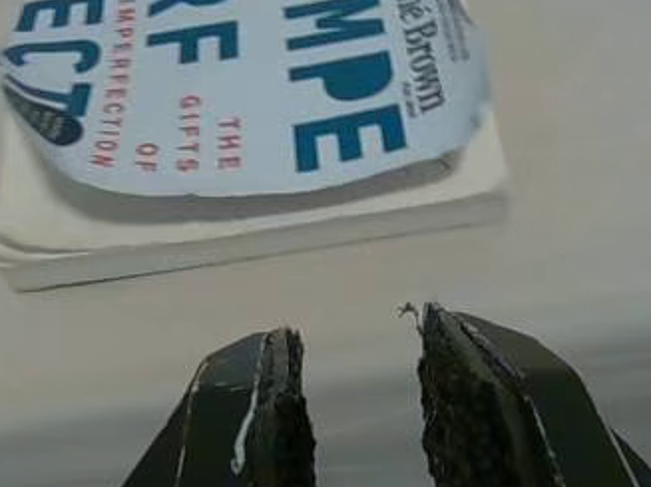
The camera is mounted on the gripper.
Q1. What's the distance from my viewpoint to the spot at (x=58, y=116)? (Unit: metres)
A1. Estimated at 0.318 m.

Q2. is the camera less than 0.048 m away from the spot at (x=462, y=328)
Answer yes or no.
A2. no

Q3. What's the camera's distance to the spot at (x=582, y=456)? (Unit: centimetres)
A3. I'd say 7.0 cm.

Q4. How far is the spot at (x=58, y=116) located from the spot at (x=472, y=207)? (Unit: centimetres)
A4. 16.4 cm or so.

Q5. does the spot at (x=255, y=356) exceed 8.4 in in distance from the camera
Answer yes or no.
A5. no

